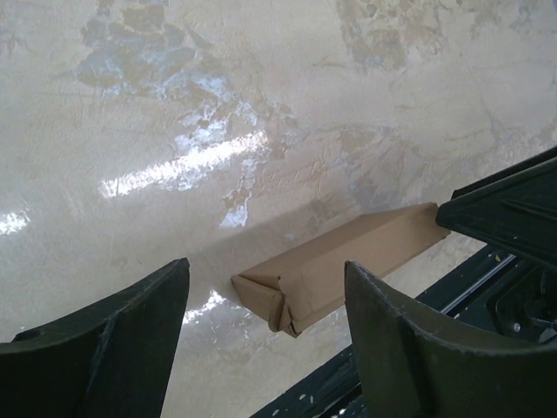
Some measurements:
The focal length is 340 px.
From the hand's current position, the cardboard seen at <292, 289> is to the right.
